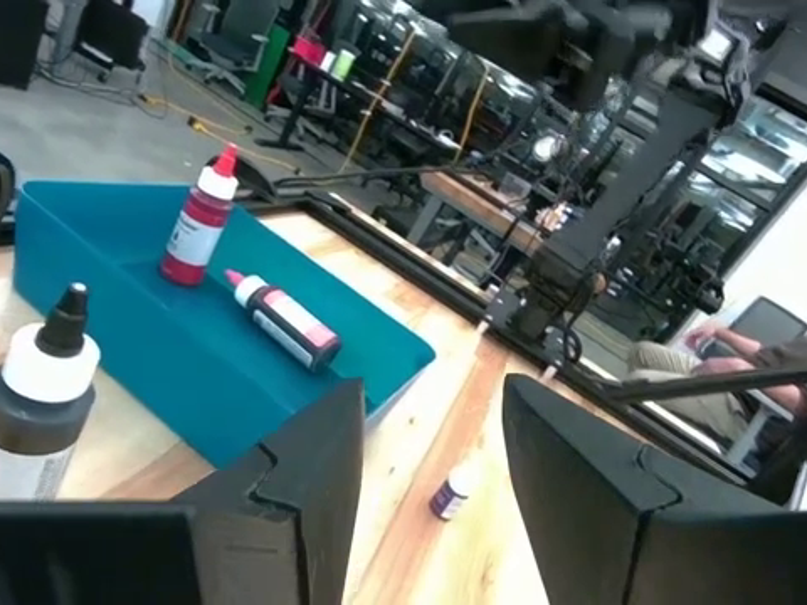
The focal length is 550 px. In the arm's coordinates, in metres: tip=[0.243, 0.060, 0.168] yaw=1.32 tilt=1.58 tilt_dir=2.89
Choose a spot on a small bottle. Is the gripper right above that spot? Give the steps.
Small bottle: pixel (39, 389)
Going straight down, the gripper lands: below the image
Error right in the image ~ -0.094 m
Error up in the image ~ 0.064 m
Image right, in the arm's axes = (cos(yaw), sin(yaw)) = (cos(1.32), sin(1.32)) = (0.248, 0.969)
Image up, in the arm's axes = (-sin(yaw), cos(yaw)) = (-0.969, 0.248)
Move = error right * image right + error up * image up = -0.094 * (0.248, 0.969) + 0.064 * (-0.969, 0.248) = (-0.085, -0.075) m
Goal = tip + move = (0.243, 0.060) + (-0.085, -0.075) = (0.158, -0.015) m
Distance to move = sqrt((-0.085)**2 + (-0.075)**2) = 0.113 m
Lined up (within 0.02 m)? 0.113 >= 0.02, so no
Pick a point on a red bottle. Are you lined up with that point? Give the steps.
Red bottle: pixel (207, 209)
Going straight down, the gripper lands: below the image
Error right in the image ~ -0.124 m
Error up in the image ~ 0.327 m
Image right, in the arm's axes = (cos(yaw), sin(yaw)) = (cos(1.32), sin(1.32)) = (0.248, 0.969)
Image up, in the arm's axes = (-sin(yaw), cos(yaw)) = (-0.969, 0.248)
Move = error right * image right + error up * image up = -0.124 * (0.248, 0.969) + 0.327 * (-0.969, 0.248) = (-0.348, -0.039) m
Goal = tip + move = (0.243, 0.060) + (-0.348, -0.039) = (-0.105, 0.021) m
Distance to move = sqrt((-0.348)**2 + (-0.039)**2) = 0.350 m
Lined up (within 0.02 m)? 0.350 >= 0.02, so no
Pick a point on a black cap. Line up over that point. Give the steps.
Black cap: pixel (58, 341)
Going straight down, the gripper lands: below the image
Error right in the image ~ -0.096 m
Error up in the image ~ 0.068 m
Image right, in the arm's axes = (cos(yaw), sin(yaw)) = (cos(1.32), sin(1.32)) = (0.248, 0.969)
Image up, in the arm's axes = (-sin(yaw), cos(yaw)) = (-0.969, 0.248)
Move = error right * image right + error up * image up = -0.096 * (0.248, 0.969) + 0.068 * (-0.969, 0.248) = (-0.090, -0.076) m
Goal = tip + move = (0.243, 0.060) + (-0.090, -0.076) = (0.153, -0.016) m
Distance to move = sqrt((-0.090)**2 + (-0.076)**2) = 0.118 m
Lined up before moving (within 0.02 m)? 0.118 >= 0.02, so no
